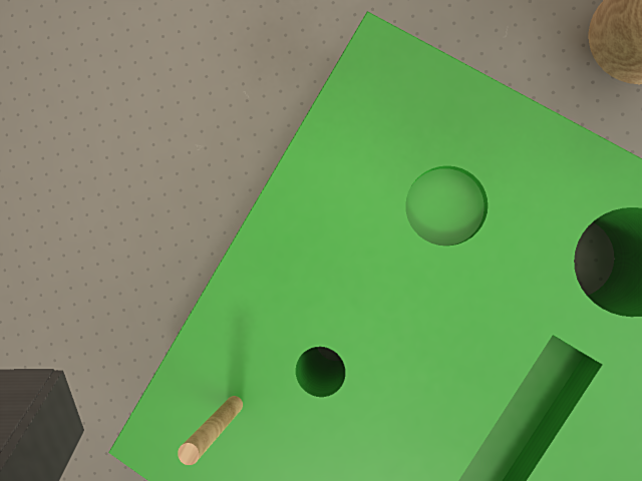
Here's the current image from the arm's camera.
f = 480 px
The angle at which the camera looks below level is 82°.
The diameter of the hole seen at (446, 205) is 2.8cm.
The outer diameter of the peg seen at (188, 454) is 0.6cm.
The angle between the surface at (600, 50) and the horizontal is 90°.
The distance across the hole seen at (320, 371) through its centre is 1.8cm.
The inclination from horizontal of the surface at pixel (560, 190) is 0°.
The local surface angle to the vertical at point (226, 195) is 90°.
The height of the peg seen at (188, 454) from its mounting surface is 4.2cm.
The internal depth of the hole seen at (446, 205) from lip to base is 0.6cm.
